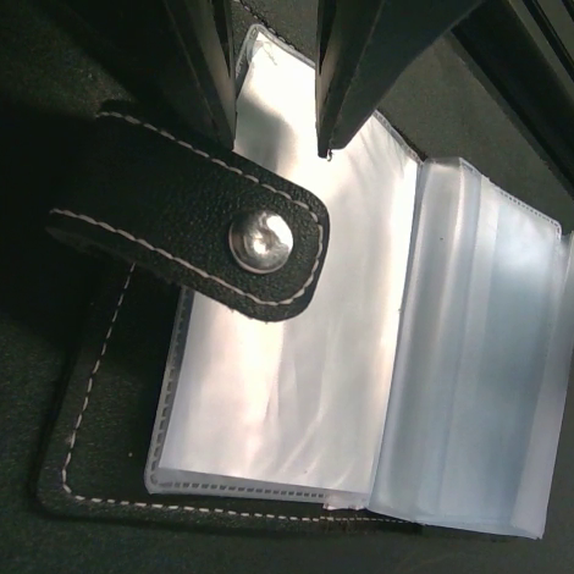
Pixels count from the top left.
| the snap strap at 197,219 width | 2.1cm. |
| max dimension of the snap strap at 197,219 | 3.9cm. |
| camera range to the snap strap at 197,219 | 6.8cm. |
